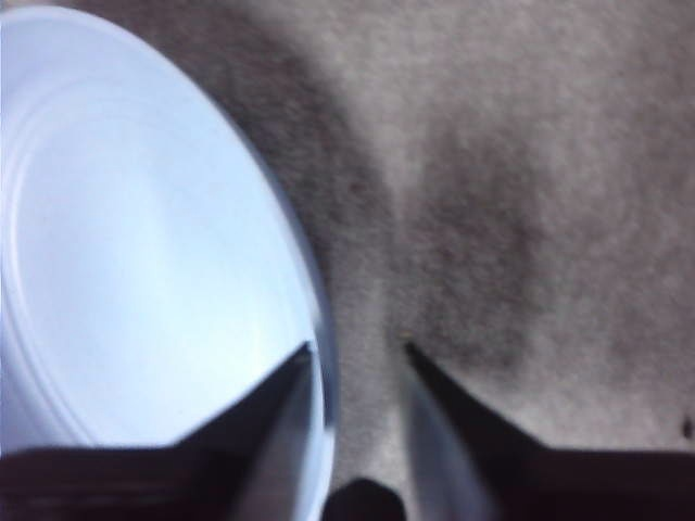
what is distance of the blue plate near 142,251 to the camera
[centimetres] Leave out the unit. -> 16.4
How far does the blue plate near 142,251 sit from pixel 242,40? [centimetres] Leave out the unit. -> 7.5
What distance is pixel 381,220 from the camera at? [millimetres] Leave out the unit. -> 132
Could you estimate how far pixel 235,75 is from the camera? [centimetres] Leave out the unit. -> 14.4
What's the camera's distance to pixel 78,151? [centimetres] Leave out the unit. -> 16.6
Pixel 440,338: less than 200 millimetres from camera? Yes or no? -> Yes
